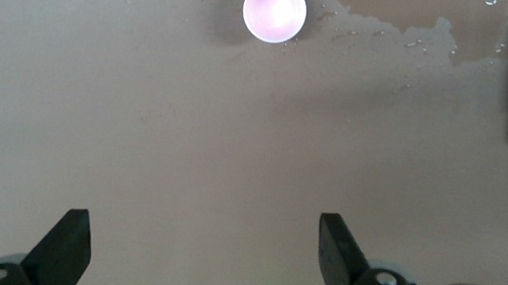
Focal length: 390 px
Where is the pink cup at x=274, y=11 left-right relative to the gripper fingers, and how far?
6.7 cm right

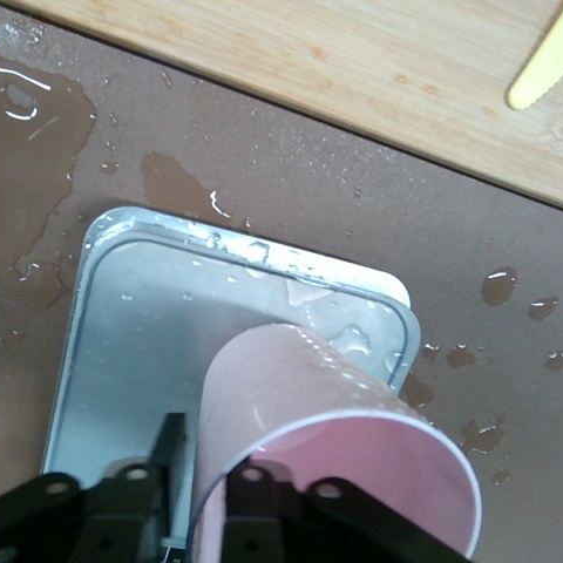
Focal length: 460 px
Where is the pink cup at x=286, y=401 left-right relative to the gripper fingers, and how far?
2.4 cm right

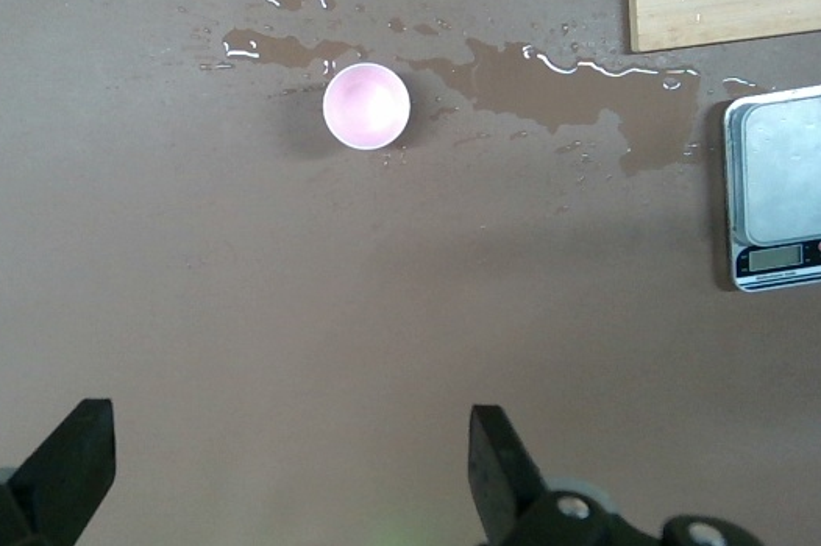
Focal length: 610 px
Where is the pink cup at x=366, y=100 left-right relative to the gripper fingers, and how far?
4.2 cm right

